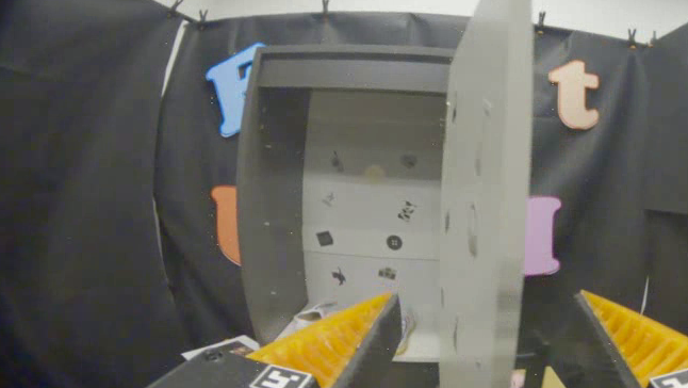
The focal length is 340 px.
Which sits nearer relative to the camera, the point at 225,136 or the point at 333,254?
the point at 333,254

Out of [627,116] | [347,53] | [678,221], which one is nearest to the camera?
[347,53]

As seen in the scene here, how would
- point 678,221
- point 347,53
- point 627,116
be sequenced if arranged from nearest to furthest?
1. point 347,53
2. point 678,221
3. point 627,116

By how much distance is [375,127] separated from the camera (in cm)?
81.2

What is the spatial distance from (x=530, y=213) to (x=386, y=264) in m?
0.521

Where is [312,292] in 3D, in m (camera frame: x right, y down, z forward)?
(-0.101, 0.289, 0.869)

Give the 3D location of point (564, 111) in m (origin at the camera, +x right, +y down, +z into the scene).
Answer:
(0.697, -0.308, 0.907)

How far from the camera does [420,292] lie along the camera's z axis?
2.669ft

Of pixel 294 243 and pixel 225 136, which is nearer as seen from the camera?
pixel 294 243

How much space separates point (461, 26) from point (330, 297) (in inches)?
41.36

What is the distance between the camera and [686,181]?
606 mm

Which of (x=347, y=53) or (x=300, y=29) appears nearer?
(x=347, y=53)

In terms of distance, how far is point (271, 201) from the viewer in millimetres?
694

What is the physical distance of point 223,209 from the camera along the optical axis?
114.1 centimetres

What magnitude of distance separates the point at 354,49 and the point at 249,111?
0.693 ft

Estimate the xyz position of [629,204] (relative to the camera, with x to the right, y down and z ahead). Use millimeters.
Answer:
(920, 63, 840)

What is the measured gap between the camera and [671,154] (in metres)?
0.674

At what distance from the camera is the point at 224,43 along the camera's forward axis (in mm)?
1207

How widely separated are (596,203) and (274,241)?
0.987 m

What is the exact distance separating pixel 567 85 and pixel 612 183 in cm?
42.2

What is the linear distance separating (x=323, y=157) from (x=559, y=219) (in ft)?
2.517

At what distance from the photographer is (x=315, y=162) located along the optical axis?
0.846 metres

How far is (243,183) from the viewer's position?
58.0cm
